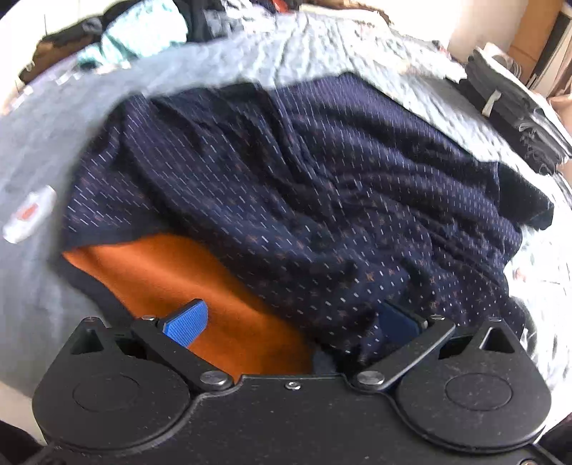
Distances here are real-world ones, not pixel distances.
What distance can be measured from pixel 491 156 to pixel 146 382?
1.864 feet

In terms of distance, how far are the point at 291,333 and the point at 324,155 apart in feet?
0.559

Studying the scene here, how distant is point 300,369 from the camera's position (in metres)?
0.141

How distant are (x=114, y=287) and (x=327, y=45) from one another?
71.6 cm

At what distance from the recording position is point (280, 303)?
0.517 ft

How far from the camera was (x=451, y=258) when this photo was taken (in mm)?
199

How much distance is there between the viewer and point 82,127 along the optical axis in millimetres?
234

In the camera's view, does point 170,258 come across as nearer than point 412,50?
Yes

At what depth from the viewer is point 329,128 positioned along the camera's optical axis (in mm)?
279

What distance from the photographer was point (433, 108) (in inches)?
18.09

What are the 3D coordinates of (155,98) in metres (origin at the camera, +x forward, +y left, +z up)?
(0.257, 0.163, 0.165)

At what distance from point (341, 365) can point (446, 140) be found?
0.359m

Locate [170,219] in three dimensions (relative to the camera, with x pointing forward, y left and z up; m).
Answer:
(0.180, 0.088, 0.013)

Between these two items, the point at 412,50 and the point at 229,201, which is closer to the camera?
the point at 229,201

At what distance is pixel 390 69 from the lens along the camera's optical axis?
1.844 feet

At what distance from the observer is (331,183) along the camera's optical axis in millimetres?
227

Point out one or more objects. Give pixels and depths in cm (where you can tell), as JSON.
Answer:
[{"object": "bed", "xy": [43, 150]}, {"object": "navy shirt", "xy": [304, 186], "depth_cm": 21.4}]
